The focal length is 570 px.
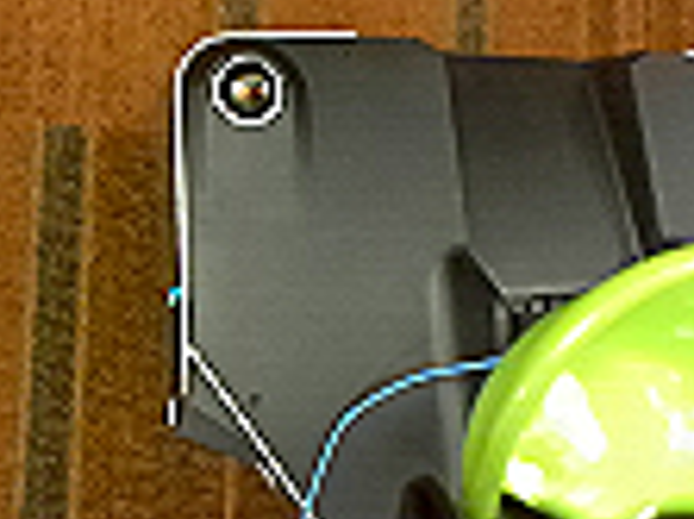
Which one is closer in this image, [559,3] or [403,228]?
[403,228]

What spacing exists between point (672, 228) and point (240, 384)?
1.356 feet

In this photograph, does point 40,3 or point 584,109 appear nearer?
point 584,109

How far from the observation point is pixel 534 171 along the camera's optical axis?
1.716 ft

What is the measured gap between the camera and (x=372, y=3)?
2.567 ft

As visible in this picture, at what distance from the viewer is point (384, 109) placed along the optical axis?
0.470 meters

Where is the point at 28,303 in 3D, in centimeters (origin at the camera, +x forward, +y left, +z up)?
(66.4, 37.2, -5.1)

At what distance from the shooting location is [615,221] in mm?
537

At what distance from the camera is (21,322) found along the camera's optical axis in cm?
66.2

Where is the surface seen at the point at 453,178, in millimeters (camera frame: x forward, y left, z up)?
(472, -89, 68)

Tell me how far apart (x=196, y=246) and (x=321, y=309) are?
10.5 centimetres

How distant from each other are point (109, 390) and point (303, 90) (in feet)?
1.459

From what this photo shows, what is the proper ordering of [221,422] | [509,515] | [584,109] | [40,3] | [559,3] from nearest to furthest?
[509,515], [221,422], [584,109], [40,3], [559,3]

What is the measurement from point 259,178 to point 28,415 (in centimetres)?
44.6

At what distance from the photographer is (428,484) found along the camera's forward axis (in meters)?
0.117

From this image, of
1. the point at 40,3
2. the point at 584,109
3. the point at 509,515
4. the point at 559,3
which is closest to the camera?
the point at 509,515

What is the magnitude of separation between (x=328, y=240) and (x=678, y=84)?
0.397 m

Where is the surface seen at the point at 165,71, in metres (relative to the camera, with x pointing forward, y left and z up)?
(0.709, 0.226, 0.235)

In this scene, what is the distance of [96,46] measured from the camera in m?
0.691

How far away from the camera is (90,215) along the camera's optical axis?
0.682m

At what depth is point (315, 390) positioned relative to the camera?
0.422 m

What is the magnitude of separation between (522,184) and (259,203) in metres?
0.241
